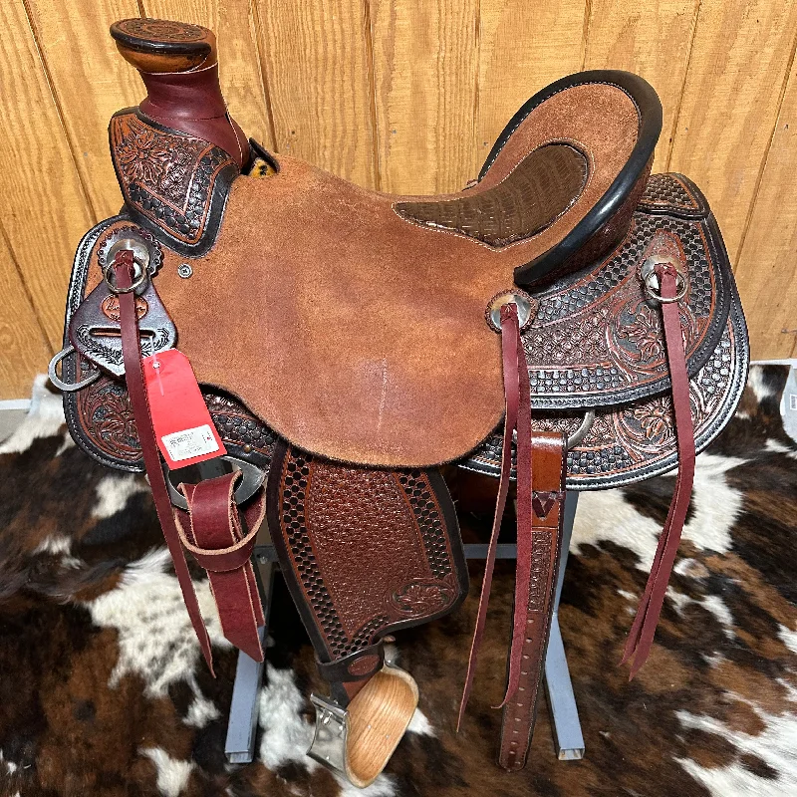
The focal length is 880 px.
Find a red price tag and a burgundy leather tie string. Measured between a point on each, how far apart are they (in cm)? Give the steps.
Red price tag: at (179, 410), depth ≈ 85.4 cm
Burgundy leather tie string: at (522, 428), depth ≈ 85.1 cm
Difference in the image plane ≈ 33.2 cm
Depth difference = 85.4 − 85.1 = 0.3 cm
Distance = √(difference in the image plane² + depth difference²) = √(33.2² + 0.3²) = 33.2 cm
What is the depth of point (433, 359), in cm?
86.5
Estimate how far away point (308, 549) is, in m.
0.949
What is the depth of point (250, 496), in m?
0.947
